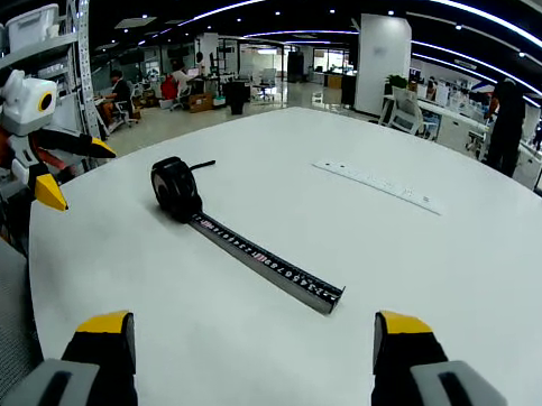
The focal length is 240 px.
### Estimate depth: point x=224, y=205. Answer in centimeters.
37.5cm

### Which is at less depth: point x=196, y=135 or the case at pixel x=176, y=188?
the case at pixel x=176, y=188

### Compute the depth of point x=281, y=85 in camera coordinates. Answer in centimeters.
524.6cm

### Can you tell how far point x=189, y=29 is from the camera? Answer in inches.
187.7in

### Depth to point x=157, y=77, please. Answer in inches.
189.8in

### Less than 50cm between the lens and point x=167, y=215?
yes

